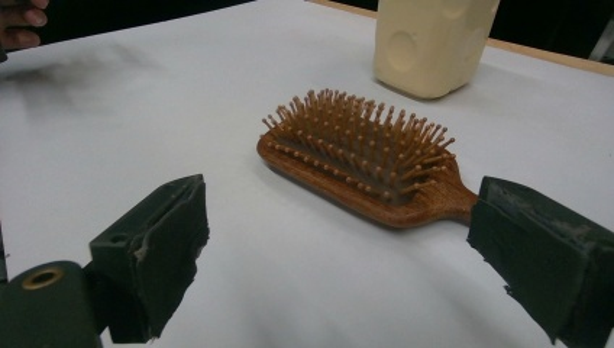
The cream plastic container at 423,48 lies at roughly 0.262 m from the camera.
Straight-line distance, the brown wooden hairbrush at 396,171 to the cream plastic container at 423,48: 0.138 m.
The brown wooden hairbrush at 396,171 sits 0.182 m from the camera.
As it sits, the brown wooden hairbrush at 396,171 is 0.033 m tall.
